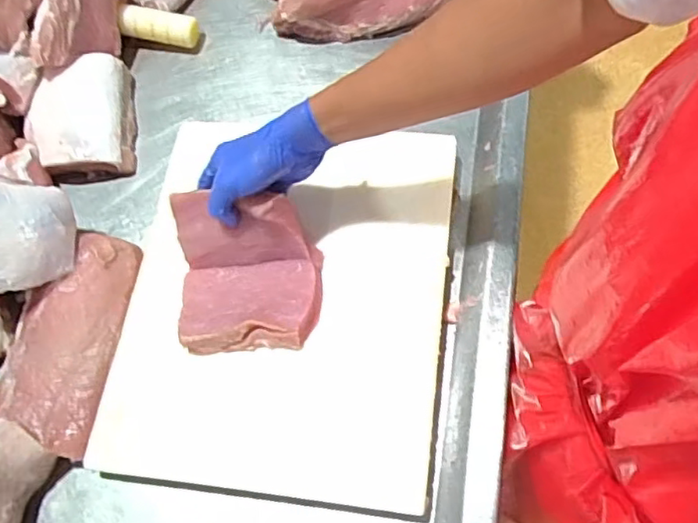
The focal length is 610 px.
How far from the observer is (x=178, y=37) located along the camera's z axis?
2.440 ft

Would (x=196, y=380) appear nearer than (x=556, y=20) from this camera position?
No

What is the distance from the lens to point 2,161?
2.143 ft

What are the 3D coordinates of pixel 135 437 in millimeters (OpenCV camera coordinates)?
(-192, 158, 553)

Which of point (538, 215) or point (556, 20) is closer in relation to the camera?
point (556, 20)

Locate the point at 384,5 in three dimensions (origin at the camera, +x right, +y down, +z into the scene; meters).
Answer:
(0.041, -0.298, 0.713)

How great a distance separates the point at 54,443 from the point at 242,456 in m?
0.165

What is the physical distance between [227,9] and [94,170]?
275 millimetres

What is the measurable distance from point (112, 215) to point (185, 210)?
148mm

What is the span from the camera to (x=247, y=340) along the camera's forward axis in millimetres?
565

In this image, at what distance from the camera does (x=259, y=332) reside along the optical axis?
0.562 metres

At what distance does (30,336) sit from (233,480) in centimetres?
24.1

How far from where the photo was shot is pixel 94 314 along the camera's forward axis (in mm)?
594

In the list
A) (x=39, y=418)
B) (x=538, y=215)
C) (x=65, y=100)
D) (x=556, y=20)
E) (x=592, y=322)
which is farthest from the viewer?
(x=538, y=215)

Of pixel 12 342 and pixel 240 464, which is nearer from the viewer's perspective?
pixel 240 464

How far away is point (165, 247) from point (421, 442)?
1.026 feet

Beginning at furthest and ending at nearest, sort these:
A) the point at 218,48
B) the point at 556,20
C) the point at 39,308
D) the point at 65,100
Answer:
the point at 218,48, the point at 65,100, the point at 39,308, the point at 556,20

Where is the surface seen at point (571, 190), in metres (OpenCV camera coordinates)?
(0.540, -0.174, 1.495)

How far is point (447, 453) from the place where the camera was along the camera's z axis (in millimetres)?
550

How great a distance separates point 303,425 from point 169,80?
17.86 inches

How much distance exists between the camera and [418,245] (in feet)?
1.975

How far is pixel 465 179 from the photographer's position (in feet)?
2.159

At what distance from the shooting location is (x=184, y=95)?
2.425 feet
